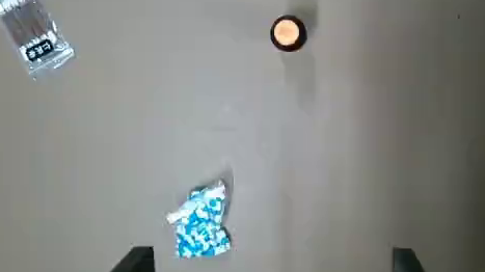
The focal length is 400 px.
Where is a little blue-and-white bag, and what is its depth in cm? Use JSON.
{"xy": [204, 222], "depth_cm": 60.5}
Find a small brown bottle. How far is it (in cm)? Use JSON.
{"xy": [288, 33], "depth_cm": 46.4}
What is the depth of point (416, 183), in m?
0.602
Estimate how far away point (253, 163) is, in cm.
60.5
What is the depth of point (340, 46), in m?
0.571
